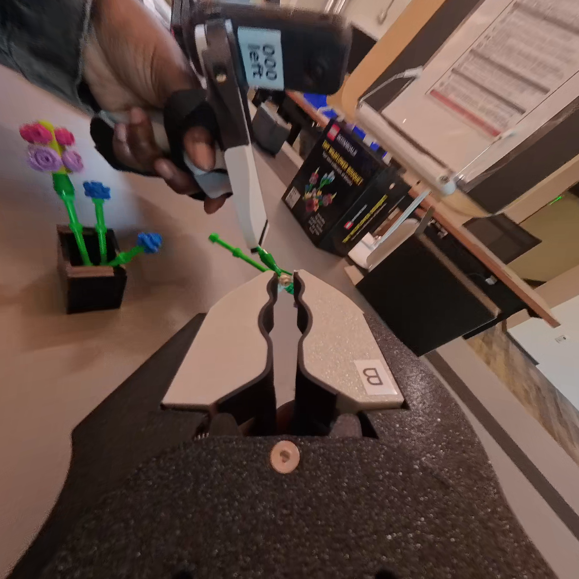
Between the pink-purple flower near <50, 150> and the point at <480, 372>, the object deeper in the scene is the point at <480, 372>.
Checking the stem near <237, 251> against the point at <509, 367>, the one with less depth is the stem near <237, 251>.
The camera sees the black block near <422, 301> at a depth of 0.285 metres.
